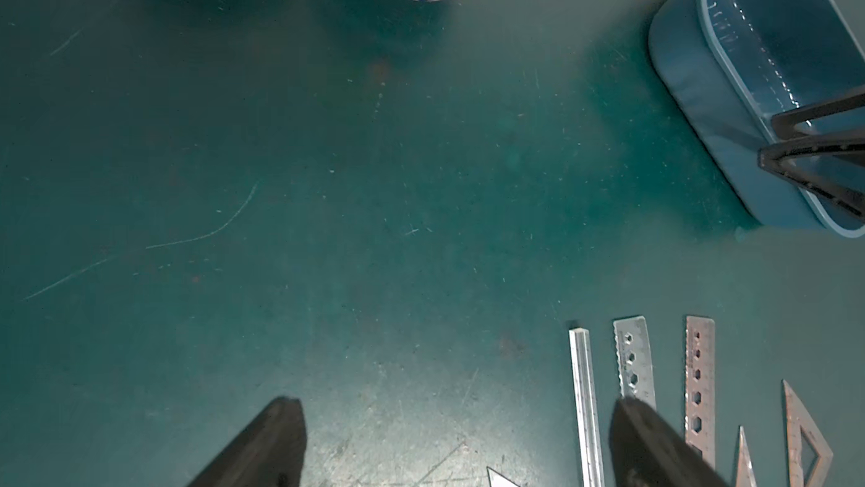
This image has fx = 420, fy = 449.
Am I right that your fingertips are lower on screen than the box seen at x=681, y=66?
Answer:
yes
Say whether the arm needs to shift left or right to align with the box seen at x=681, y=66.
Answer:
right
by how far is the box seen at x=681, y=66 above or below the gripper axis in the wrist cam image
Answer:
20 mm up
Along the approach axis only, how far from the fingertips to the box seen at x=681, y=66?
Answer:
roughly 281 mm
